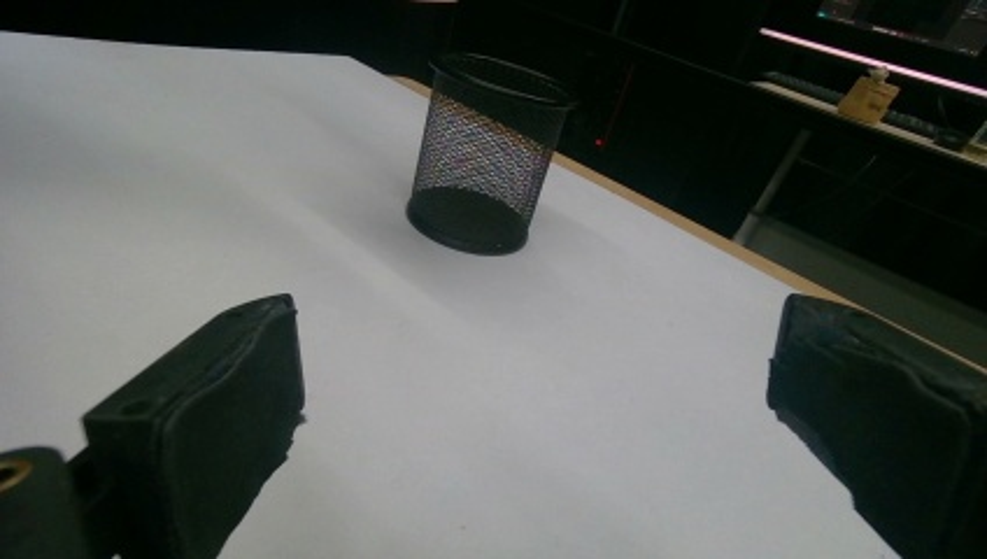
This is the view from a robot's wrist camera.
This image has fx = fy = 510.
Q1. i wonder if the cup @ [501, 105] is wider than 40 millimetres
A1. yes

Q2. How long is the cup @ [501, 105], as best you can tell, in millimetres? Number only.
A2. 126

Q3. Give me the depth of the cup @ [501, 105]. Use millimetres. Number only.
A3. 265

